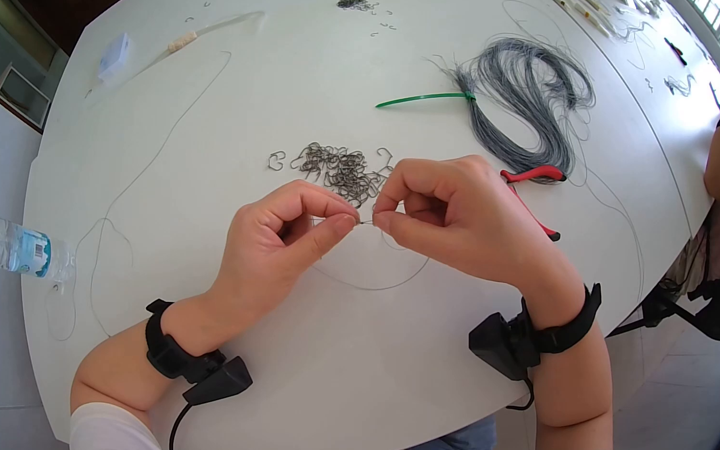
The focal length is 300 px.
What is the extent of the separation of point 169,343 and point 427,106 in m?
0.339

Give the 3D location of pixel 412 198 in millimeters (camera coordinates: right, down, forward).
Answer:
(37, -18, 201)

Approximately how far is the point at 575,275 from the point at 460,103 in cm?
22.3

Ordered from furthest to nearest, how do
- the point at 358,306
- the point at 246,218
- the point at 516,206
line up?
the point at 358,306 → the point at 246,218 → the point at 516,206

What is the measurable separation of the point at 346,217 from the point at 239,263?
0.259 feet

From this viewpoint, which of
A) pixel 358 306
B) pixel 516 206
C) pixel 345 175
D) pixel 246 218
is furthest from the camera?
pixel 345 175

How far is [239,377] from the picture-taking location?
21.3 centimetres

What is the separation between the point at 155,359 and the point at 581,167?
1.574ft

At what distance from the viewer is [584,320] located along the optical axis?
163mm

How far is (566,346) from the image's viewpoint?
16.8 centimetres

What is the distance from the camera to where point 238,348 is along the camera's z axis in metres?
0.236

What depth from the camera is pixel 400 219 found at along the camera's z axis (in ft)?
0.616

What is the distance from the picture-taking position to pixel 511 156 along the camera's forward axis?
0.927 feet

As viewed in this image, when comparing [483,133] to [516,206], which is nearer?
[516,206]

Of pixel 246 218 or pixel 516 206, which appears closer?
pixel 516 206

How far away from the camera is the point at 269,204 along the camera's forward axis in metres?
0.191

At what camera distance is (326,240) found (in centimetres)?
19.9

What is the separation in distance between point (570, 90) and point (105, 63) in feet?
2.661

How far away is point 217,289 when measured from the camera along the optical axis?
19.1 cm

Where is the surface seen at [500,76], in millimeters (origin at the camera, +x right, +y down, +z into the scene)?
(184, -185, 308)

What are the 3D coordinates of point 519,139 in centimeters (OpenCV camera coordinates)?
(23.9, -12.2, 37.5)

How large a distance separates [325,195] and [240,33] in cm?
33.1

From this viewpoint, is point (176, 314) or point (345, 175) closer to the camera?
point (176, 314)
